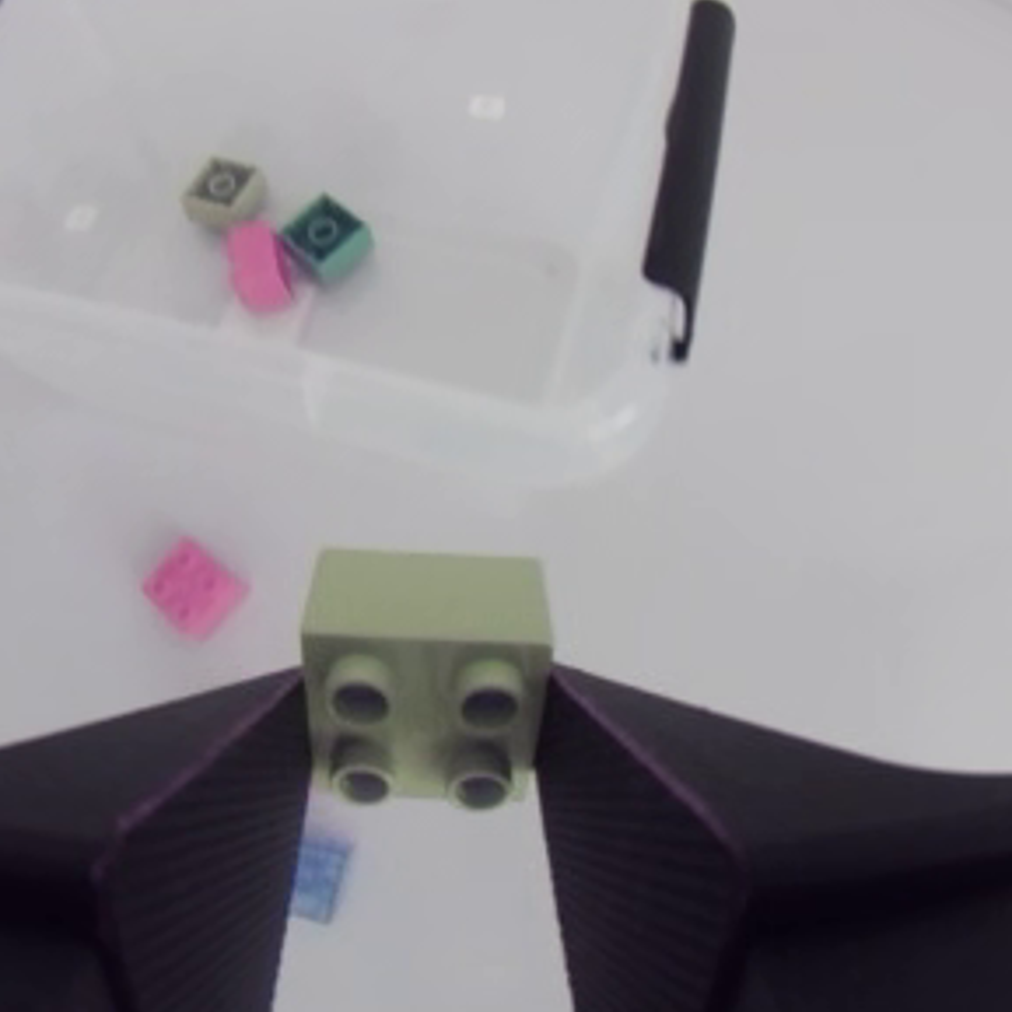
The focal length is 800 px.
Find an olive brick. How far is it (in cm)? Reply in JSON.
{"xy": [421, 688], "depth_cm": 9.8}
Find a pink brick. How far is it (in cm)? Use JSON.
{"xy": [260, 271], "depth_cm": 35.0}
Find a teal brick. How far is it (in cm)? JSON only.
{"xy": [334, 229], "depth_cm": 35.1}
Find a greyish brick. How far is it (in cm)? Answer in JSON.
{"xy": [225, 197], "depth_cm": 36.8}
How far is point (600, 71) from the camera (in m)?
0.262
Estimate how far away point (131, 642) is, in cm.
33.0
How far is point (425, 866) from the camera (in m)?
0.295
